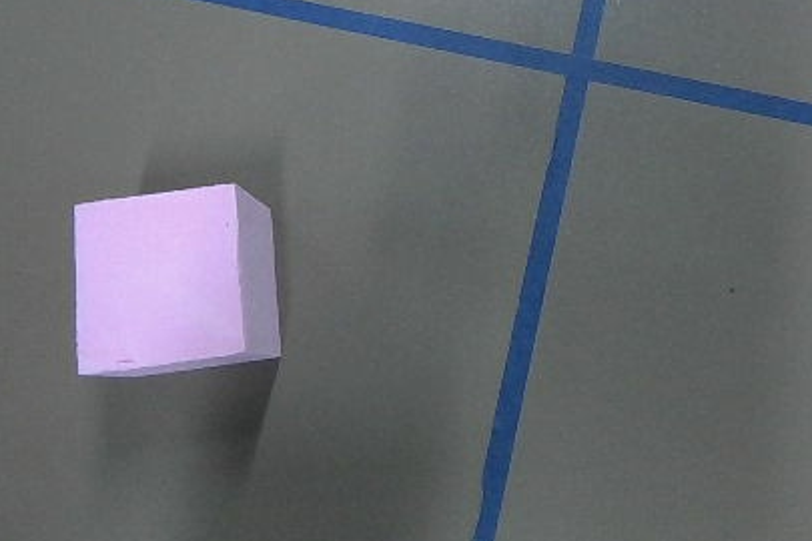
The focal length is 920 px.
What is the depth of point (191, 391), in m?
0.38
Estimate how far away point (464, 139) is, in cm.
40.8
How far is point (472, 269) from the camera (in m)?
0.39
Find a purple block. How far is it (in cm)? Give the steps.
Pixel: (175, 267)
Endpoints: (77, 287), (273, 274)
Apparent span = sqrt((273 - 77)^2 + (287 - 274)^2) = 196 px
Physical span: about 7.4 cm
Distance = focal length * physical span / apparent span = 920 * 7.4 / 196 = 34.7 cm
